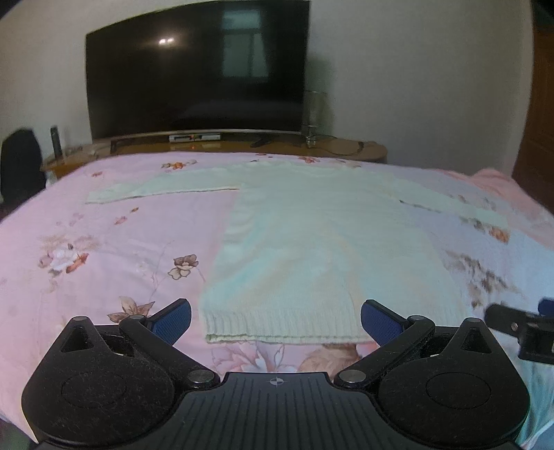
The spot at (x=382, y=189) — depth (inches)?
Around 23.2 inches.
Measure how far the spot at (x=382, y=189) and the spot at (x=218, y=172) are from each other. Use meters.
Around 0.409 meters.
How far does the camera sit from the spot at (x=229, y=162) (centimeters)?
Around 68.6 centimeters.
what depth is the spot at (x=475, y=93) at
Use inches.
Around 43.1 inches.
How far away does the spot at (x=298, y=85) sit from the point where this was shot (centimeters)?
Around 102.6 centimeters.
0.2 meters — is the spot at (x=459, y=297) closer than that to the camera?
No.
